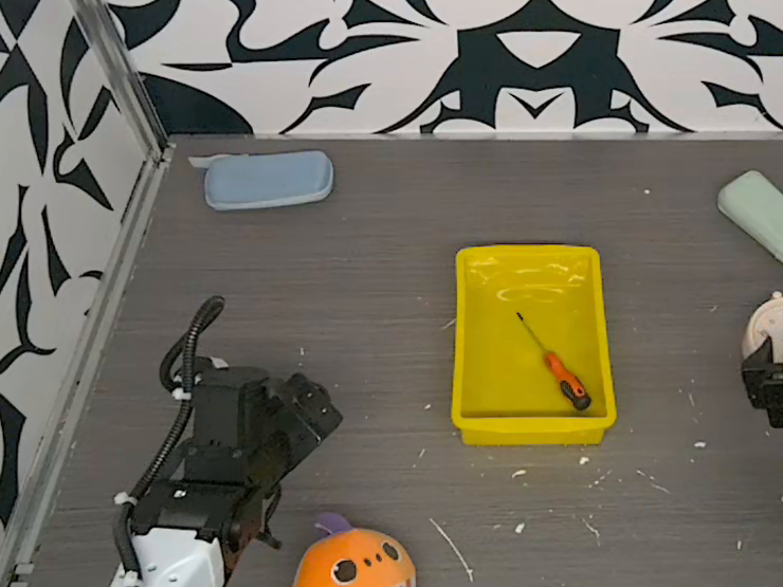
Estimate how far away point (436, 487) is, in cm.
89.8
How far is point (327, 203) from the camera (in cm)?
115.0
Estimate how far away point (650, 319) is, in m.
1.03
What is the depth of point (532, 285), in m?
1.06
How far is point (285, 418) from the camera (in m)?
0.78
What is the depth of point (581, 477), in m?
0.90
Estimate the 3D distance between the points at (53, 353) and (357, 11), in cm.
59.5
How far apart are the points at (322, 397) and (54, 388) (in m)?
0.45
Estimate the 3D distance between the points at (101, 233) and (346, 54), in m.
0.45
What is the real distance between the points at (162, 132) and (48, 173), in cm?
27.7
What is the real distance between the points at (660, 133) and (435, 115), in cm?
36.0
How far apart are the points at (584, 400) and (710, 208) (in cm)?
36.9
